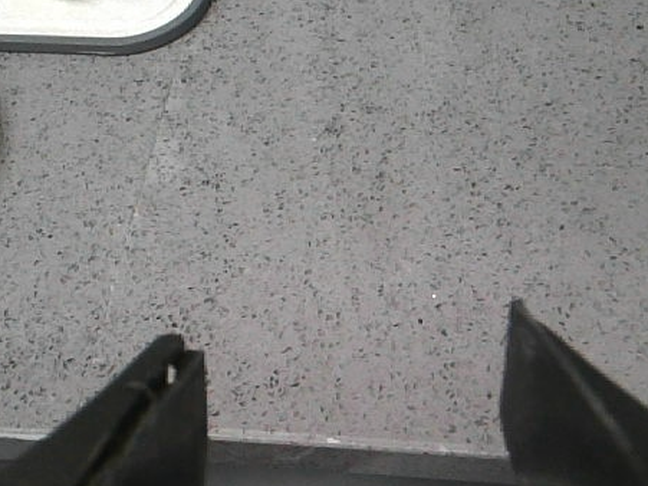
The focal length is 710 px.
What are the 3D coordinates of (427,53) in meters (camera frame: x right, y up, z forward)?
(0.053, 0.096, 0.353)

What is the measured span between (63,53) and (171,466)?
321 millimetres

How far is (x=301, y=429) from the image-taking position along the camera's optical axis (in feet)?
0.862

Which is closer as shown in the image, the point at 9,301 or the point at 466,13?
the point at 9,301

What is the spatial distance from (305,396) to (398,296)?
54 millimetres

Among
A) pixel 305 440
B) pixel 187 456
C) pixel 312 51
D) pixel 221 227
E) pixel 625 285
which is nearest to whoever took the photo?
pixel 187 456

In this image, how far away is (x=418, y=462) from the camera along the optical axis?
0.859ft

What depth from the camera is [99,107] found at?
0.349 metres

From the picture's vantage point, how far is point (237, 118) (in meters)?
0.339

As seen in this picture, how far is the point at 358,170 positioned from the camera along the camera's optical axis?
319 millimetres

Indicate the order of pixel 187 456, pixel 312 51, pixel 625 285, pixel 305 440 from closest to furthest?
pixel 187 456, pixel 305 440, pixel 625 285, pixel 312 51

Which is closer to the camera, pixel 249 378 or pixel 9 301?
pixel 249 378

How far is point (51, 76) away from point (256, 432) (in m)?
0.216

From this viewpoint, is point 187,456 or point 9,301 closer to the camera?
point 187,456

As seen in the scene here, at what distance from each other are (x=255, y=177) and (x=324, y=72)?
2.77 inches

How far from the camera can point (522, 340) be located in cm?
10.6

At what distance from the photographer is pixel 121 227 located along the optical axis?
12.30 inches

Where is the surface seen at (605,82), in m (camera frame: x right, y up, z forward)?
(0.136, 0.077, 0.335)

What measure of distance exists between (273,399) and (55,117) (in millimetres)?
182

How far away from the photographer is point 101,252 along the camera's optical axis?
30.7cm

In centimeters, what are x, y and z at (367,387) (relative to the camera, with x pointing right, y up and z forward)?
(1.6, -5.3, 26.9)

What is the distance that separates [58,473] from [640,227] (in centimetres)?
27.1

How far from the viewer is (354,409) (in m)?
0.265
